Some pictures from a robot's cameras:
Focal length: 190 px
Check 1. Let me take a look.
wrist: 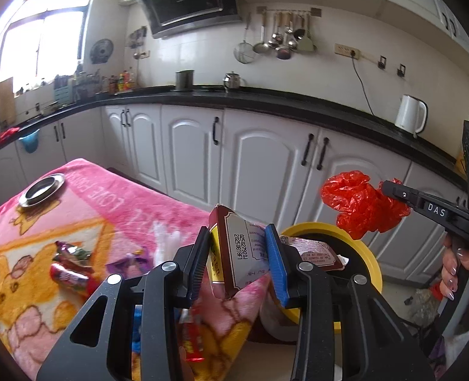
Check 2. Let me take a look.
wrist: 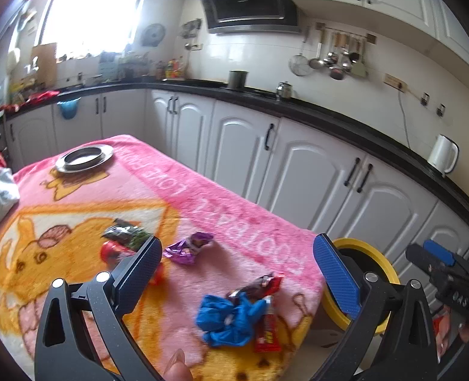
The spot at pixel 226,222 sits 33.8 centimeters from the camera.
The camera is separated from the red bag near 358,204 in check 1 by 14.1 centimeters.
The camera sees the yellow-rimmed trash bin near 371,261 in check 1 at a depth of 31.9 centimeters.
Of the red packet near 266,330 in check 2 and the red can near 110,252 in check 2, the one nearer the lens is the red packet.
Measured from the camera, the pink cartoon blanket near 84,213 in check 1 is 31.0 centimeters away.
